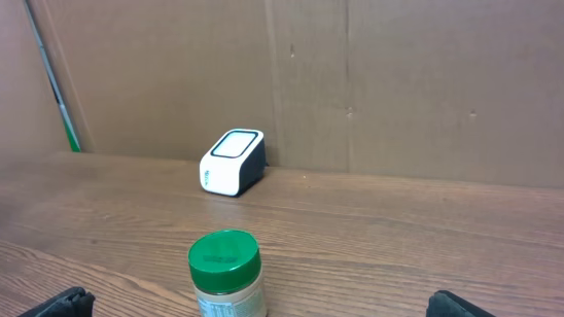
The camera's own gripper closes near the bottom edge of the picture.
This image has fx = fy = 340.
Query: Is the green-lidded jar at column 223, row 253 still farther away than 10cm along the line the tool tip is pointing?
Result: yes
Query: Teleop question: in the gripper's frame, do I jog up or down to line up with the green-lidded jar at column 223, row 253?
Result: It's down in the gripper's frame.
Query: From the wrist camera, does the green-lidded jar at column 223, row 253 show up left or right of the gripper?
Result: Left, as far as I can tell.
